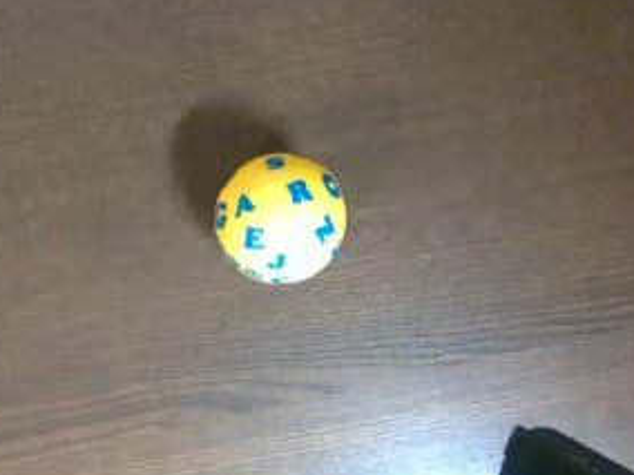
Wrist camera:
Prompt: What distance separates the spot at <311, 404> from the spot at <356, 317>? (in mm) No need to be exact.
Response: approx. 55 mm

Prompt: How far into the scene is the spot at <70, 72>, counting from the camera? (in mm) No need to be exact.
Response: approx. 382 mm

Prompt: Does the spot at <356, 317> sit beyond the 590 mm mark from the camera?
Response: nope

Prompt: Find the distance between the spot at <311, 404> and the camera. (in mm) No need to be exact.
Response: approx. 417 mm

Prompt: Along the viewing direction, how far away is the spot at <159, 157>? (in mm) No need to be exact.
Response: approx. 394 mm

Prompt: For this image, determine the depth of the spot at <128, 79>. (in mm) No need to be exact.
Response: approx. 390 mm

